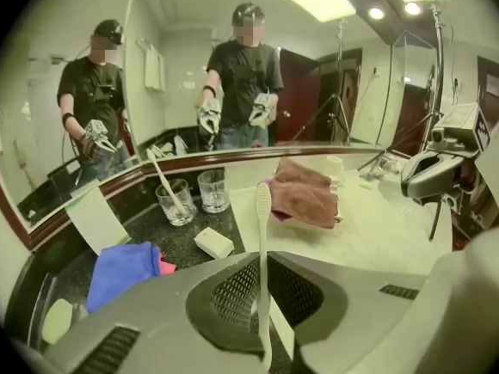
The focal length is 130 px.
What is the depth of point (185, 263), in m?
0.210
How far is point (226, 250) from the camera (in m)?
0.227
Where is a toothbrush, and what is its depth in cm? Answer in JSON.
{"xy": [150, 155], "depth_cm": 25.6}
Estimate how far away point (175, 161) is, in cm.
30.9
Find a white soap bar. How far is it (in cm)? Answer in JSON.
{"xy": [208, 241], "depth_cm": 23.0}
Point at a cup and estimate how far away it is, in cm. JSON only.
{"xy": [214, 190], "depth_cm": 31.1}
